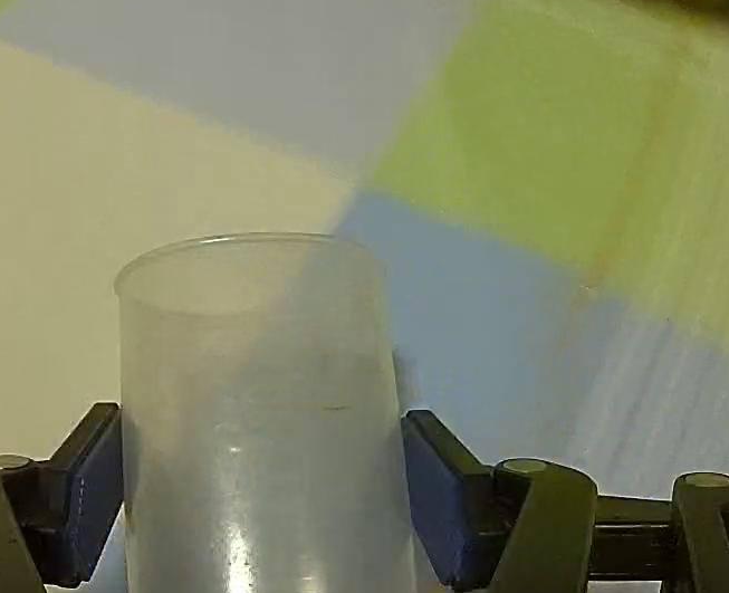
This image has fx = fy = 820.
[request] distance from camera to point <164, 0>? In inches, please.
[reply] 10.2in from the camera.
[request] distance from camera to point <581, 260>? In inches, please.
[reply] 8.6in from the camera.
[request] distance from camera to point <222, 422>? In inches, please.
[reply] 4.8in from the camera.
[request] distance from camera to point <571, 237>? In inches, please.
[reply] 8.7in from the camera.
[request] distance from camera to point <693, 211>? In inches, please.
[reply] 9.0in from the camera.
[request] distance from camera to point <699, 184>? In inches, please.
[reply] 9.2in from the camera.
